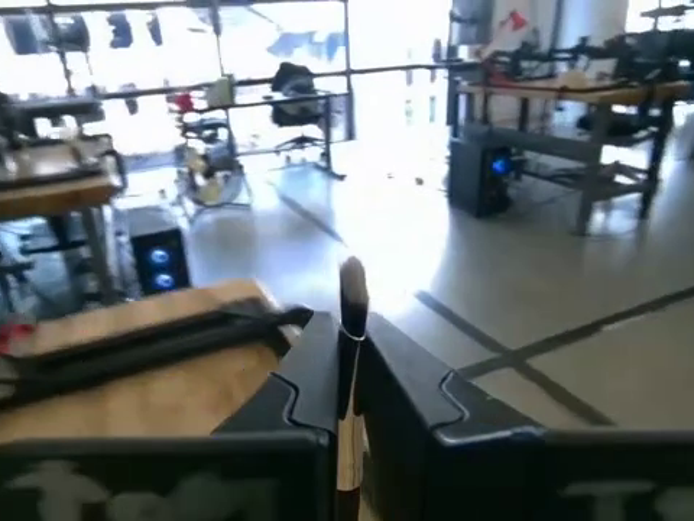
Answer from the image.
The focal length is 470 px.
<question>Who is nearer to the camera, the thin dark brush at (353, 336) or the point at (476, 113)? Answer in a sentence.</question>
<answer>Between the thin dark brush at (353, 336) and the point at (476, 113), the lens is nearest to the thin dark brush at (353, 336).</answer>
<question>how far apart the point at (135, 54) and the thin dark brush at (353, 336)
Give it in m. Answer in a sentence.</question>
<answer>Going straight from the point at (135, 54) to the thin dark brush at (353, 336) covers 4.84 metres.</answer>
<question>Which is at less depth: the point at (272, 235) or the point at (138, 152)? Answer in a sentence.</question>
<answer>Looking at the point at (272, 235) and the point at (138, 152), the camera sits closer to the point at (272, 235).</answer>
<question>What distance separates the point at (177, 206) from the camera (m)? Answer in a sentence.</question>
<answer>The depth of the point at (177, 206) is 3.66 metres.</answer>
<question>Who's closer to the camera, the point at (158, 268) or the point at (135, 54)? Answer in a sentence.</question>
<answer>Between the point at (158, 268) and the point at (135, 54), the one more in the foreground is the point at (158, 268).</answer>
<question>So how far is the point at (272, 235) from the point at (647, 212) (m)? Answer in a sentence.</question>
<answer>Measured in 3D, the distance from the point at (272, 235) to the point at (647, 212) is 2.55 metres.</answer>
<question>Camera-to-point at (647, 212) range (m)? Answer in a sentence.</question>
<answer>Measured from the camera, the point at (647, 212) is 3.34 metres away.</answer>
